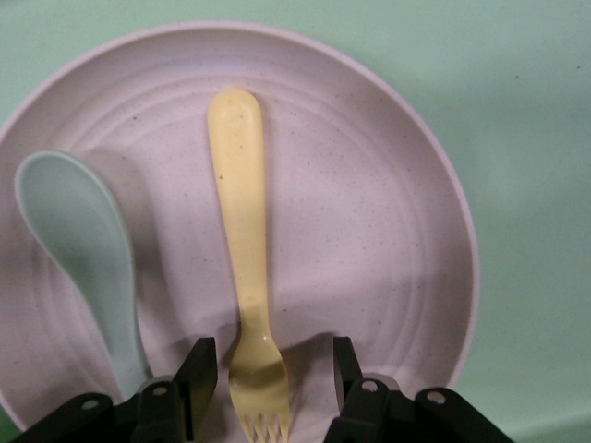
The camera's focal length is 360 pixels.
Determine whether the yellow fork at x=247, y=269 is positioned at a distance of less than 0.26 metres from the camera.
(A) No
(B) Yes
B
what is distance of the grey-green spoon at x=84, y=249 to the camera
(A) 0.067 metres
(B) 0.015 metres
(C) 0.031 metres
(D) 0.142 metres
D
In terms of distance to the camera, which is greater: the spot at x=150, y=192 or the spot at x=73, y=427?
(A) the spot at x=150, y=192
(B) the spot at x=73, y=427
A
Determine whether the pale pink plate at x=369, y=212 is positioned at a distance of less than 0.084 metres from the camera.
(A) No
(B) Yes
A
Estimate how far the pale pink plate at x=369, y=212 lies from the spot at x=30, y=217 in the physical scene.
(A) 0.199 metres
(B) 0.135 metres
B
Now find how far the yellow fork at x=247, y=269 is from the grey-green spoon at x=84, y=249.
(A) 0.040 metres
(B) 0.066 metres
B
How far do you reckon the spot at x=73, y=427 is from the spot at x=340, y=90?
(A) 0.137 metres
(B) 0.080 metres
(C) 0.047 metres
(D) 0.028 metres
A
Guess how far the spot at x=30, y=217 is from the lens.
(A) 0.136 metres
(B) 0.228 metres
A
